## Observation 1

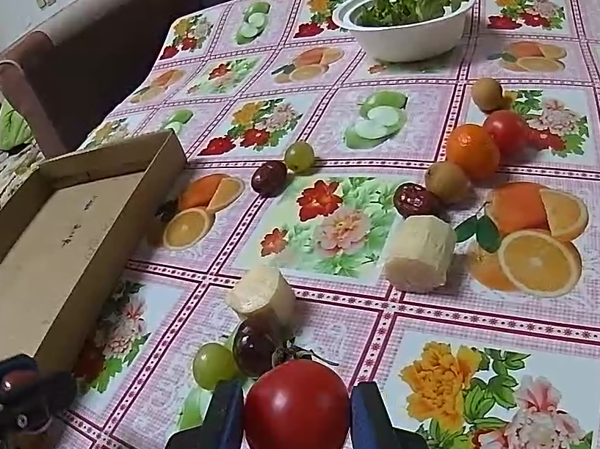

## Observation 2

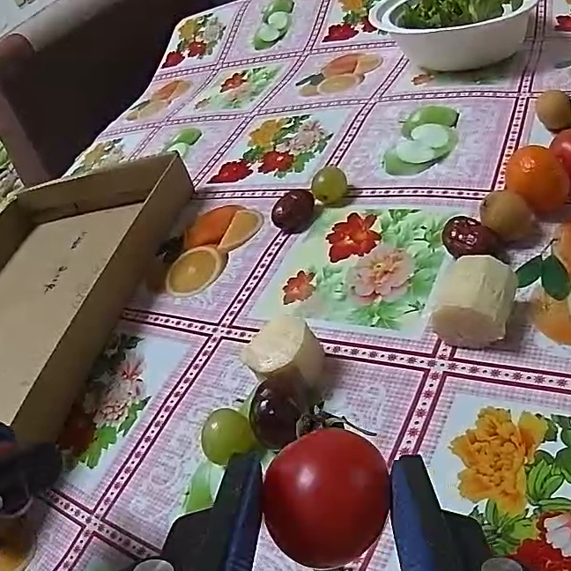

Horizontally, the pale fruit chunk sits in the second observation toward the right.
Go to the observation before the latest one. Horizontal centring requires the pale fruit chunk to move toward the left.
